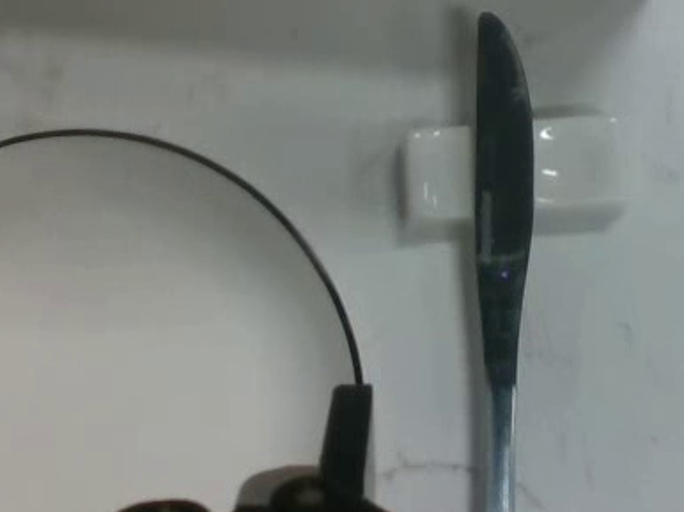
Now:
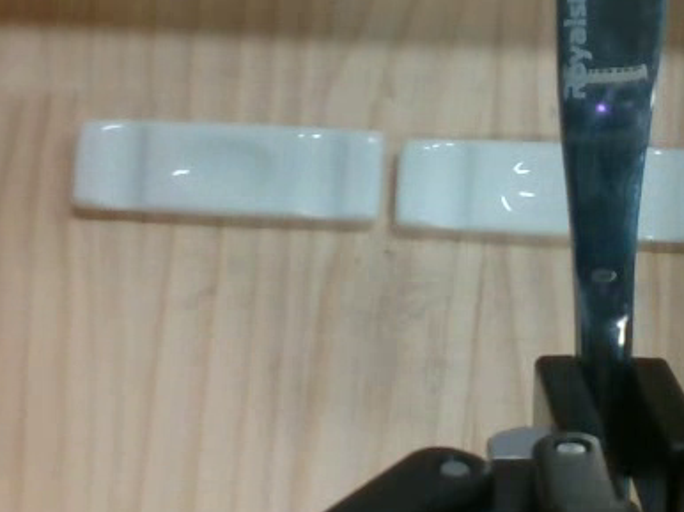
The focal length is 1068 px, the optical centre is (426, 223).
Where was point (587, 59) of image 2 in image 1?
moved
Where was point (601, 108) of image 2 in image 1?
moved
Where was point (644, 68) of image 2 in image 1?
moved
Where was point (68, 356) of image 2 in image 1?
out of view
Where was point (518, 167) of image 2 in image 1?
out of view
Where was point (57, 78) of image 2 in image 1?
out of view
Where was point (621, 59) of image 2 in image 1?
moved
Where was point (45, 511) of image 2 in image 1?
out of view
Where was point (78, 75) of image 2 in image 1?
out of view
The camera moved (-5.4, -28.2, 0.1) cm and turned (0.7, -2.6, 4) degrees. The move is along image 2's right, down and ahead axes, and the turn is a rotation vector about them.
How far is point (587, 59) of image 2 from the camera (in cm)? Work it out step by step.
Match in image 1: it moved, so can't triangulate
Depth ~ 17.3 cm
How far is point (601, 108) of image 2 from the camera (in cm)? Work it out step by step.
Match in image 1: it moved, so can't triangulate
Depth ~ 17.4 cm
